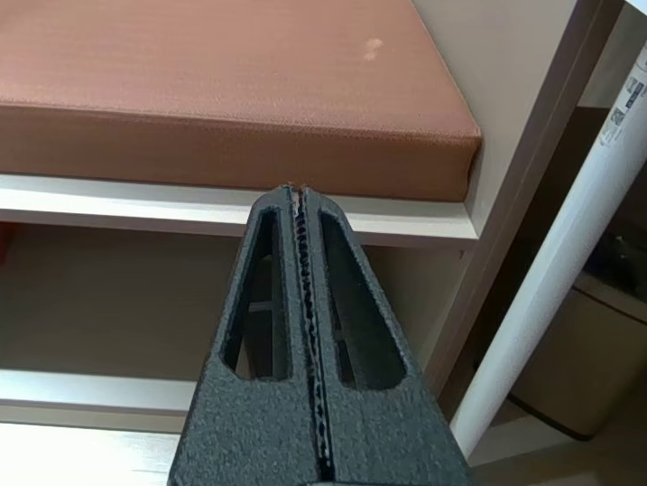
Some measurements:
How much extra depth does pixel (368,36) have over pixel (277,145)?
A: 16.5 centimeters B: 4.5 centimeters C: 2.4 centimeters D: 8.7 centimeters
A: 16.5 centimeters
Tell me how far into the scene the bench cushion seen at (153,63) sits, measured from the camera.
A: 125.5 centimeters B: 251.6 centimeters C: 62.6 centimeters
C: 62.6 centimeters
distance from pixel (64,294) to pixel (106,237)?
A: 26.6 centimeters B: 14.4 centimeters
B: 14.4 centimeters
Estimate the camera's range to pixel (64,294).
A: 92.6 centimeters B: 26.2 centimeters C: 60.8 centimeters D: 39.9 centimeters
A: 92.6 centimeters
Of pixel (622,450) and pixel (167,213), which sits deeper in the scene?
A: pixel (167,213) B: pixel (622,450)
B: pixel (622,450)
Can you tell how far pixel (616,17) is from the camera?
A: 48.7 centimeters B: 33.6 centimeters C: 23.1 centimeters D: 70.7 centimeters
A: 48.7 centimeters
How far off is pixel (106,237) from whoever took this picture?
A: 48.9 centimeters B: 102.6 centimeters C: 23.3 centimeters
B: 102.6 centimeters
how far is the bench cushion seen at (153,63) from pixel (622,450) in real life
A: 56.3 centimeters B: 90.8 centimeters C: 146.4 centimeters
B: 90.8 centimeters
